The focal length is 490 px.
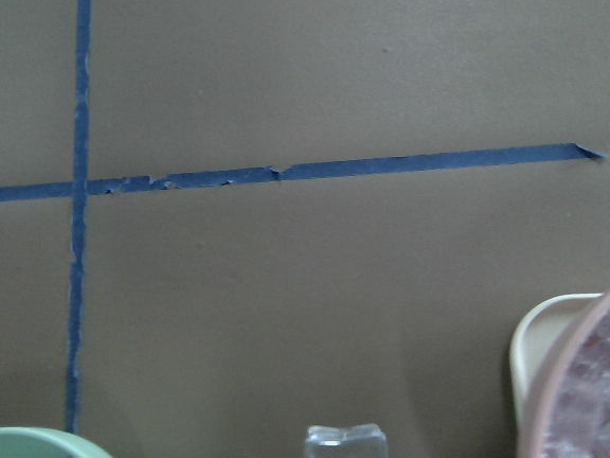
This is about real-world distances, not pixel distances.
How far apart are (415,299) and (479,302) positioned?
0.036 metres

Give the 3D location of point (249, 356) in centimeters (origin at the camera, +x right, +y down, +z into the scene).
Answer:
(-3.3, 7.6, 29.0)

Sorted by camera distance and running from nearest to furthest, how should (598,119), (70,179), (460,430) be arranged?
1. (460,430)
2. (598,119)
3. (70,179)

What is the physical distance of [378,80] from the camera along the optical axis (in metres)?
0.309

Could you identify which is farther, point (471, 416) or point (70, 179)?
point (70, 179)

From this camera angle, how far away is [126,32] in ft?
1.103

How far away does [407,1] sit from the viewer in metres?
0.317

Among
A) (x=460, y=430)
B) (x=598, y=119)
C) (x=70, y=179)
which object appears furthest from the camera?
(x=70, y=179)

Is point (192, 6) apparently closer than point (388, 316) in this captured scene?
No

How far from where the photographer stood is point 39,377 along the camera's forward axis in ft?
0.989

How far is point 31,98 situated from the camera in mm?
336

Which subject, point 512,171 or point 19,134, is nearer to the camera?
point 512,171

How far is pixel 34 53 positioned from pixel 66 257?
148mm

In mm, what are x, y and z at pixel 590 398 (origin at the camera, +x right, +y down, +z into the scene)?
(125, 74, 214)

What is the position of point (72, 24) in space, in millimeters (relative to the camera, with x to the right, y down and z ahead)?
(-162, -143, 343)

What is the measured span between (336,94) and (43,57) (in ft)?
0.677

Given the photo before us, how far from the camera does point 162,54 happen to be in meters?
0.330

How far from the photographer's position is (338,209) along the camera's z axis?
0.979ft

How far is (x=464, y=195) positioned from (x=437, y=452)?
14.6cm

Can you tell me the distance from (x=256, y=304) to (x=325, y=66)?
157 mm

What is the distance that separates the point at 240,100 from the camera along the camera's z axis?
1.043 feet

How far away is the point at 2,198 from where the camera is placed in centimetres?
32.5

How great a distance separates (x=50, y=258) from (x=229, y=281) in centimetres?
11.9
